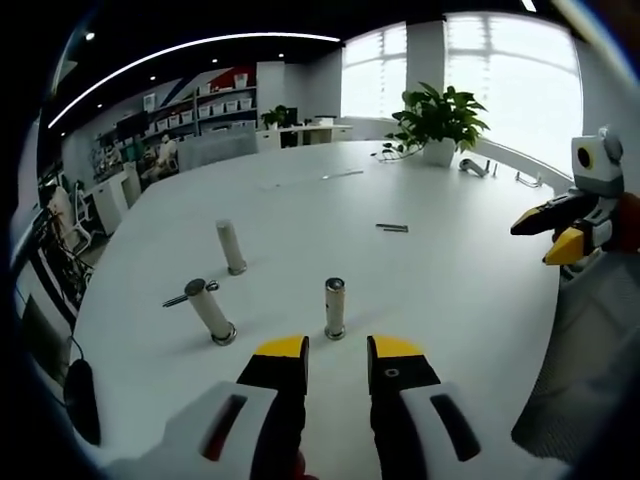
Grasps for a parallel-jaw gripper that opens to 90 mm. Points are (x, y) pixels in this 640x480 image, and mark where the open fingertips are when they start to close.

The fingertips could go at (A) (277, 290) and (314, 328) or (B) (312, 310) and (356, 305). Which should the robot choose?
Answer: B

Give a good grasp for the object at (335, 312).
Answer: [[312, 310], [357, 311]]

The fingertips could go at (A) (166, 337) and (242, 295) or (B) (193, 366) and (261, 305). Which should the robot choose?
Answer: A

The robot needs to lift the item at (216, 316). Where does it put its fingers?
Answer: [[176, 342], [239, 290]]

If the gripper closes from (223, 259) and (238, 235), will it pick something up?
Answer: Yes

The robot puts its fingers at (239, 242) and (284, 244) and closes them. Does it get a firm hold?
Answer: No

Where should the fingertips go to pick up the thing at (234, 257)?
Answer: [[216, 245], [244, 248]]

